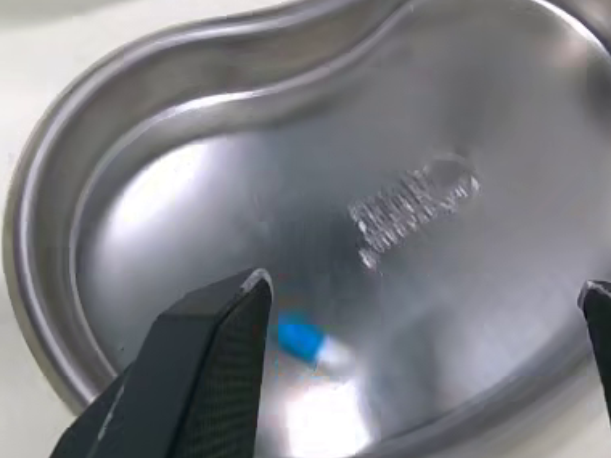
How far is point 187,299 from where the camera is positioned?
8.9 centimetres

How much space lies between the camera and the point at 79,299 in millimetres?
139

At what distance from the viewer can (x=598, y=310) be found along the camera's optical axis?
0.307ft

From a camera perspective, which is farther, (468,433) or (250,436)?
(468,433)

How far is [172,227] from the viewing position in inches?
5.77

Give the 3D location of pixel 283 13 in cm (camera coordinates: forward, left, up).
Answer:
(15.9, 0.5, 5.3)

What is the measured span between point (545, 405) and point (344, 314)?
5.0 cm

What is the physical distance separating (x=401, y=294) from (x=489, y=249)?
27 mm

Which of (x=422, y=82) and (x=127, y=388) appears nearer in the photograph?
(x=127, y=388)

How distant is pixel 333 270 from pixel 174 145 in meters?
0.05

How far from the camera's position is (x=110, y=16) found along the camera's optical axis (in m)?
0.16

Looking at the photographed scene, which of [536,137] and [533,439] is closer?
[533,439]

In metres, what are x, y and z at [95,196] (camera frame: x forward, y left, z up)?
(0.145, 0.046, 0.007)

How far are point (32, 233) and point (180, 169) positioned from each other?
36 mm

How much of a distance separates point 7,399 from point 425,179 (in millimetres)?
105

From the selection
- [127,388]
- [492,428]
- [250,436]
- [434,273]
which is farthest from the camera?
[434,273]

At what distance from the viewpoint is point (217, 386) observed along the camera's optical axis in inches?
2.87

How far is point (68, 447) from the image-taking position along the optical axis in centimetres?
6.4

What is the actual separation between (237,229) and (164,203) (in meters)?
0.02

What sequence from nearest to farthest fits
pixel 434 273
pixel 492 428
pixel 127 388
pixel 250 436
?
pixel 127 388 < pixel 250 436 < pixel 492 428 < pixel 434 273

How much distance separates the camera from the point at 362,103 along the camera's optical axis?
0.534ft

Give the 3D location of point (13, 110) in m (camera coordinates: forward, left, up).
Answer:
(0.151, 0.066, 0.027)

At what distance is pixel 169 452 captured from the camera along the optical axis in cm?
6.1
